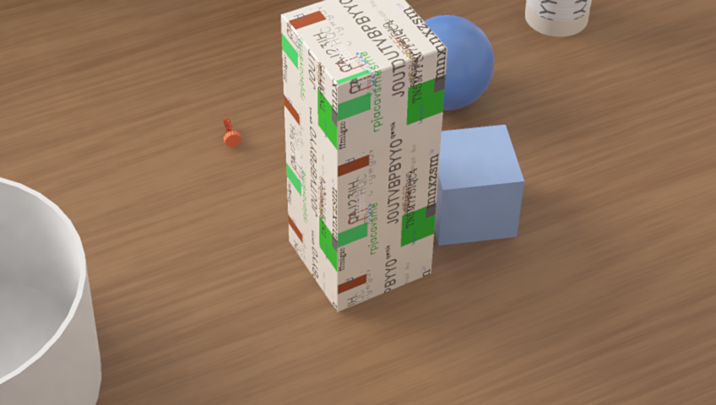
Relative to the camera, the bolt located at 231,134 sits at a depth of 99.6cm.
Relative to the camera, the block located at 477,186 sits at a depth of 90.8cm.
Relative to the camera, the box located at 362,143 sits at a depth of 80.6cm.
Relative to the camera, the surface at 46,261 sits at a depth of 88.0cm.
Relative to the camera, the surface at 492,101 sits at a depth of 103.9cm.
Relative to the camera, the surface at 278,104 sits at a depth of 103.5cm.
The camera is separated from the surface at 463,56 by 98.5cm.
